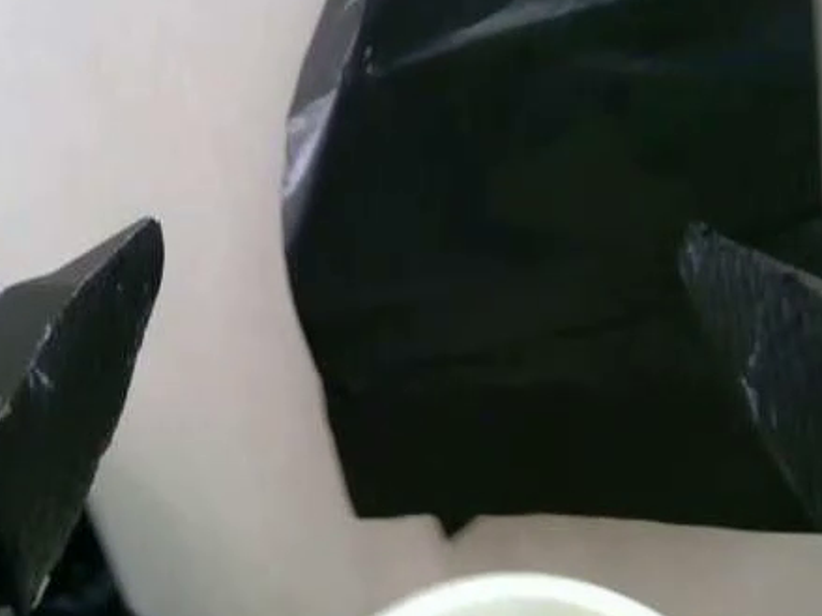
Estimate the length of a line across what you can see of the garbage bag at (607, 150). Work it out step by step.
Real size ≈ 28.7 cm
Opposite edges: (287, 149), (819, 152)
Size in pixels = √((819 − 287)² + (152 − 149)²) = 532 px
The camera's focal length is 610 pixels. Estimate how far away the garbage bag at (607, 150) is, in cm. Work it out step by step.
Distance from the camera = focal length × real size ÷ size in pixels = 610 × 28.7 ÷ 532 = 32.9 cm
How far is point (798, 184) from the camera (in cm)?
28.4
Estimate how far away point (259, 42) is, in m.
0.465
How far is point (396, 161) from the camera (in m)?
0.366
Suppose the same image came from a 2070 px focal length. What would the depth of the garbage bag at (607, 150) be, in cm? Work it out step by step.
Distance from the camera = focal length × real size ÷ size in pixels = 2070 × 28.7 ÷ 532 = 111.7 cm
